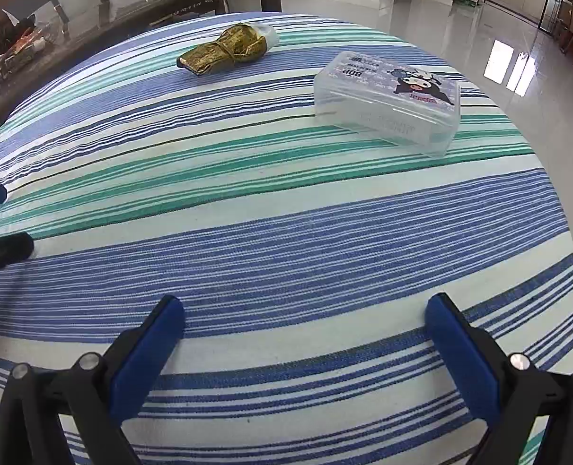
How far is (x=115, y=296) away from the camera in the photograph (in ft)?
0.39

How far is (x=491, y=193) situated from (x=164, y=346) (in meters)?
0.18

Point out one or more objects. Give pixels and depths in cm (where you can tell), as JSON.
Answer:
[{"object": "woven cloth", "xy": [303, 215], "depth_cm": 13.8}, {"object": "clear plastic box", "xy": [386, 103]}]

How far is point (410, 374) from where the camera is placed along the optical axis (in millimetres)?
95

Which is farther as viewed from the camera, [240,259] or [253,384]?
[240,259]

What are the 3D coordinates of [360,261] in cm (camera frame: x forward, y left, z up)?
(12.3, -3.2, -1.3)

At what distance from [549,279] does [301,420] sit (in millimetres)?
143

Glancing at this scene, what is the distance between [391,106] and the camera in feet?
0.47

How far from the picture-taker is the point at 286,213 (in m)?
0.14

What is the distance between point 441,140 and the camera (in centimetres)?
14.6

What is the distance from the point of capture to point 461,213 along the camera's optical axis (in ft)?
0.44

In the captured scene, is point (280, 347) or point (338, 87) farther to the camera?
point (338, 87)

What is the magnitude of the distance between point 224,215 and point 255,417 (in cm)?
9.3

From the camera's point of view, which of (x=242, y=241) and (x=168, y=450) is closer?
(x=168, y=450)

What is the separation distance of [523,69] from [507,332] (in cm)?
238.6

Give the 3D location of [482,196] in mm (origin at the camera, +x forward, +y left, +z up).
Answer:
(139, -113, 20)

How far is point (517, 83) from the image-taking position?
1.19 meters

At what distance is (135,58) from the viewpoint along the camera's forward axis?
0.28 meters
